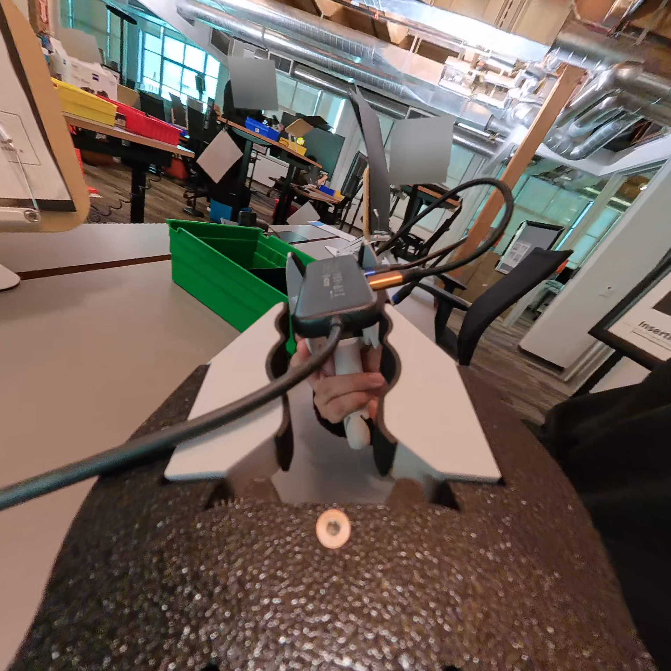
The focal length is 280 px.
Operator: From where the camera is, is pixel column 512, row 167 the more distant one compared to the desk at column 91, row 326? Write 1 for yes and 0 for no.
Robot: 1
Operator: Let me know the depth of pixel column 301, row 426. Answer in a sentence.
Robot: The depth is 325 millimetres.
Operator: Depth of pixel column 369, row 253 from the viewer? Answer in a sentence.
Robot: It's 195 millimetres away.
